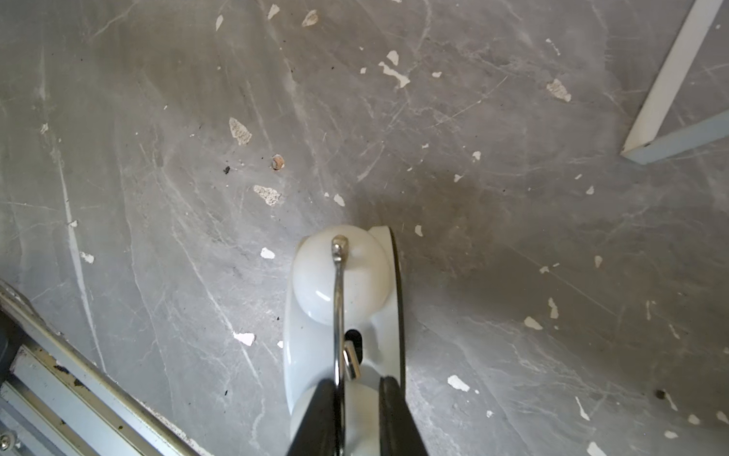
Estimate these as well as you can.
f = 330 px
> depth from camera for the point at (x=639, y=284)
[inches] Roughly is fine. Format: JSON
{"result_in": 7}
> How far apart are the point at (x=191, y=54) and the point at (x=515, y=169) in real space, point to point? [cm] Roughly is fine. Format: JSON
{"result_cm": 24}
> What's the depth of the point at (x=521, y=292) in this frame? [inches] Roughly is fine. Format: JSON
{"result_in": 8}
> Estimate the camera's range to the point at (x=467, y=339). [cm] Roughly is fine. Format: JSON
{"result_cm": 20}
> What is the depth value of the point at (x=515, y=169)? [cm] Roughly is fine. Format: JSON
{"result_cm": 20}
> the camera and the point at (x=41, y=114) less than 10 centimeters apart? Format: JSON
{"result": false}
